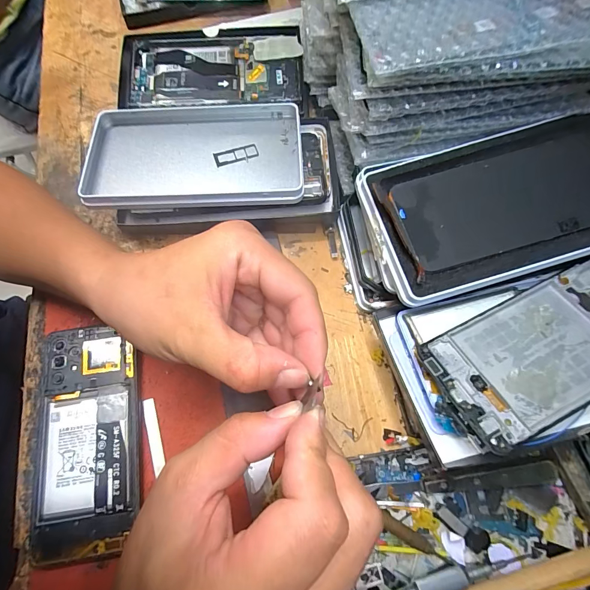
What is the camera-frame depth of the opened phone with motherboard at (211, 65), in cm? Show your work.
Edges: (120, 67), (303, 70)
Actual span across the line of sight: about 17.7 cm
Apparent span = sqrt((303 - 120)^2 + (70 - 67)^2) = 183 px
Focal length: about 330 px
Depth = focal length * actual span / apparent span = 330 * 17.7 / 183 = 31.9 cm
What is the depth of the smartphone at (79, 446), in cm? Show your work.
Edges: (94, 326), (83, 559)
Actual span across the line of sight: about 17.0 cm
Apparent span = sqrt((94 - 83)^2 + (559 - 326)^2) = 233 px
Depth = focal length * actual span / apparent span = 330 * 17.0 / 233 = 24.1 cm
